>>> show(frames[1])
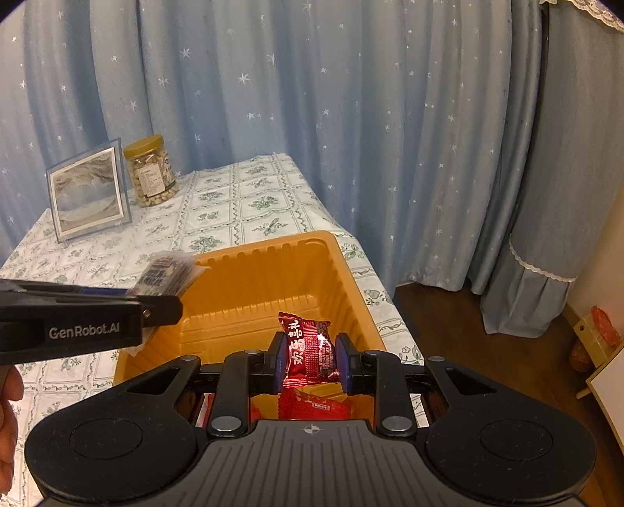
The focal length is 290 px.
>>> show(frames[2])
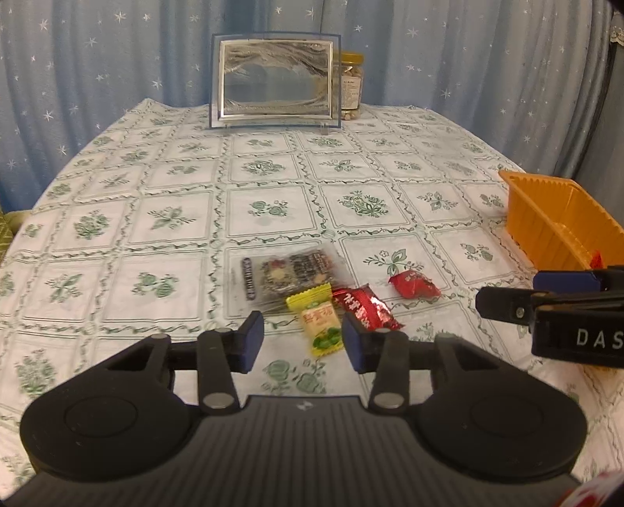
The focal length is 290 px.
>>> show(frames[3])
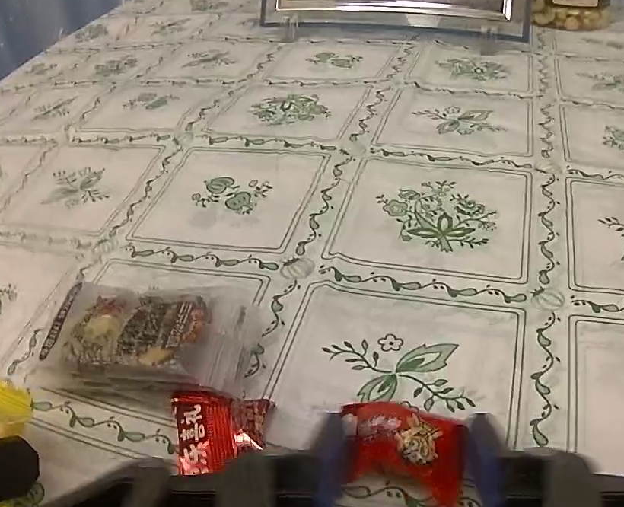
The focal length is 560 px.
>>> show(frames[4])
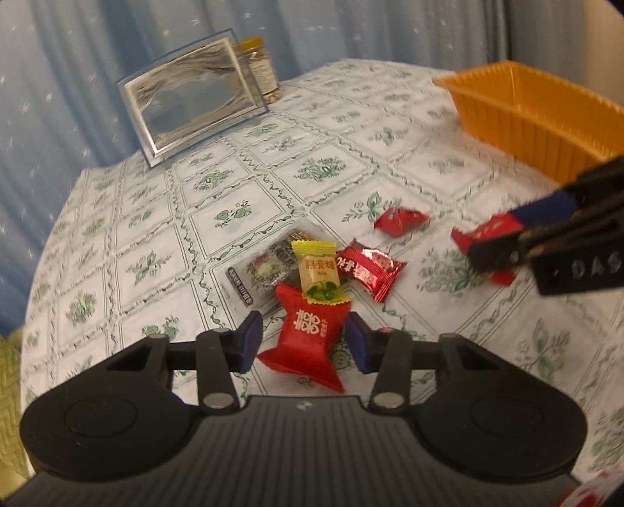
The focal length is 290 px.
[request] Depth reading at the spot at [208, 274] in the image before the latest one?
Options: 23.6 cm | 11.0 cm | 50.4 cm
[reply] 23.6 cm
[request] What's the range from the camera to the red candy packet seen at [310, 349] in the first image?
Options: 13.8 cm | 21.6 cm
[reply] 13.8 cm
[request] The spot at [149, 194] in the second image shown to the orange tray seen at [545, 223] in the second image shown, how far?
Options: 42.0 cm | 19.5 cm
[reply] 42.0 cm
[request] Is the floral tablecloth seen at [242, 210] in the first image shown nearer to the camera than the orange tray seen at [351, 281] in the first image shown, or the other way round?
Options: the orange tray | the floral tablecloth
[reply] the orange tray
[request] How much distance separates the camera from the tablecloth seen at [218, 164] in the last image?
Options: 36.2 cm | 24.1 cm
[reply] 36.2 cm
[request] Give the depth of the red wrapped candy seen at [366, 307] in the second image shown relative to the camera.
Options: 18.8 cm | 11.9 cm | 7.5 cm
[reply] 18.8 cm
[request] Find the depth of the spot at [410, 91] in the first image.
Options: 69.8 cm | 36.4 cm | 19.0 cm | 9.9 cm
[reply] 69.8 cm
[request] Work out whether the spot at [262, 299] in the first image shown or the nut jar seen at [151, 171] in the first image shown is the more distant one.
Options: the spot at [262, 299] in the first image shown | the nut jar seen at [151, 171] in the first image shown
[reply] the nut jar seen at [151, 171] in the first image shown
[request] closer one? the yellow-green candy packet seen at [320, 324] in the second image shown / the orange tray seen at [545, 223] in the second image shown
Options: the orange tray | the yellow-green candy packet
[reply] the yellow-green candy packet
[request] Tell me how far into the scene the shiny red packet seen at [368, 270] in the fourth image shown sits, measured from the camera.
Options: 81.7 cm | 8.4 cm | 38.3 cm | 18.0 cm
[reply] 18.0 cm
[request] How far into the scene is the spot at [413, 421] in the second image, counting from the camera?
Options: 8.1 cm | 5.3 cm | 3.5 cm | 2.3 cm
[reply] 5.3 cm
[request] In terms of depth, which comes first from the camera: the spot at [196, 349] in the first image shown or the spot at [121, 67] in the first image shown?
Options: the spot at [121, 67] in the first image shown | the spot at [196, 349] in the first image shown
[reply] the spot at [196, 349] in the first image shown
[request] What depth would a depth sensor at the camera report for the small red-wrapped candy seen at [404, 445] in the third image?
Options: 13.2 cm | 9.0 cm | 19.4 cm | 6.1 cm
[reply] 13.2 cm
